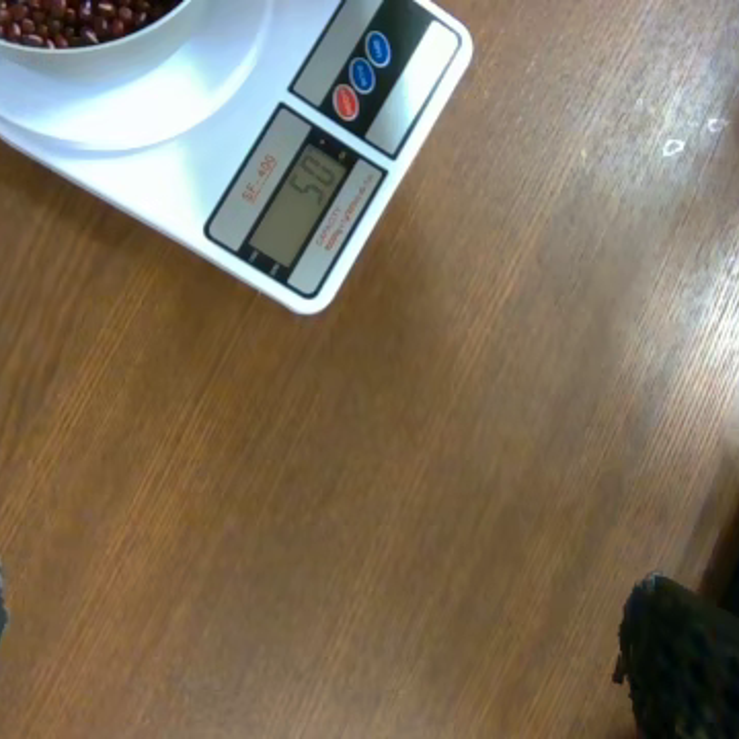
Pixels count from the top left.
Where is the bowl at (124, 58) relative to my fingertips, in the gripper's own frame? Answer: left 0.070 m, up 0.068 m, forward 0.188 m
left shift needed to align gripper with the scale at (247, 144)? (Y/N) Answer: Y
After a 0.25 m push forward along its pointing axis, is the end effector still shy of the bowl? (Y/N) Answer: N
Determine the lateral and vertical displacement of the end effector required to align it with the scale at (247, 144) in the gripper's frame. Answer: left 0.032 m, up 0.034 m
